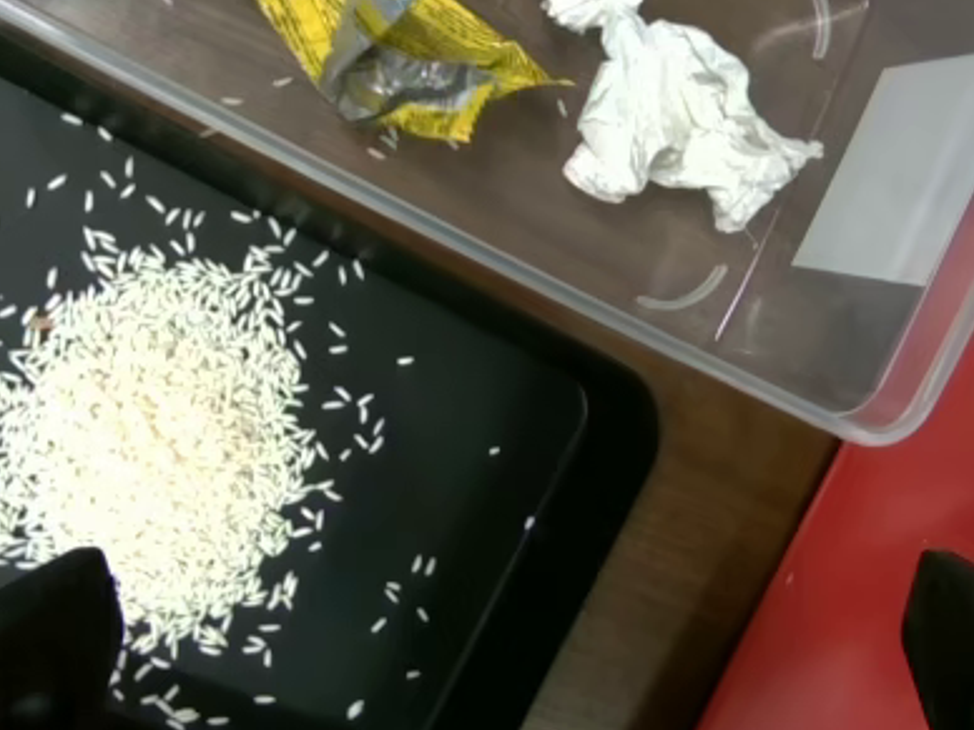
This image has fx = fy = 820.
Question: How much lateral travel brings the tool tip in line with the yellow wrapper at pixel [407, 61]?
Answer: 1.3 inches to the left

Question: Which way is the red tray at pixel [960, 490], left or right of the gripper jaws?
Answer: Right

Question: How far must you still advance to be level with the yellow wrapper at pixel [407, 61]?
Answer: Roughly 7.0 inches

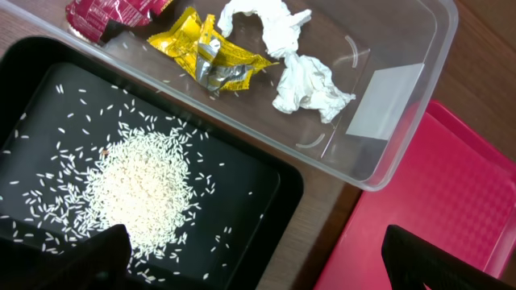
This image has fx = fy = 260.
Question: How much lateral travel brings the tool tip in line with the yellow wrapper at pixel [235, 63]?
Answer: 0.8 inches to the left

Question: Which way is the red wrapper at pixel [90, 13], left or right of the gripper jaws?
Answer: Left

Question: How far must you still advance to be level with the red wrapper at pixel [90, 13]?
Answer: Roughly 6.7 inches

